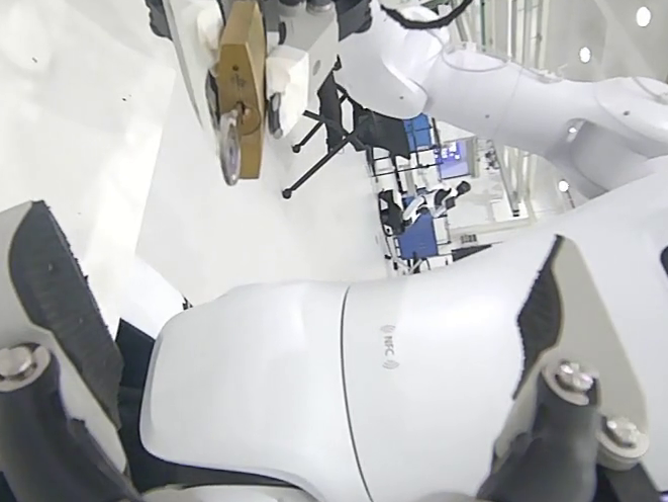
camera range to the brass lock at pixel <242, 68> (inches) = 5.1
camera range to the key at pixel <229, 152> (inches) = 5.6
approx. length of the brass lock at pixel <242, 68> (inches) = 2.1
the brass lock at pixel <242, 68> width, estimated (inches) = 0.6
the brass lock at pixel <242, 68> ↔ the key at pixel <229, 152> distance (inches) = 1.0
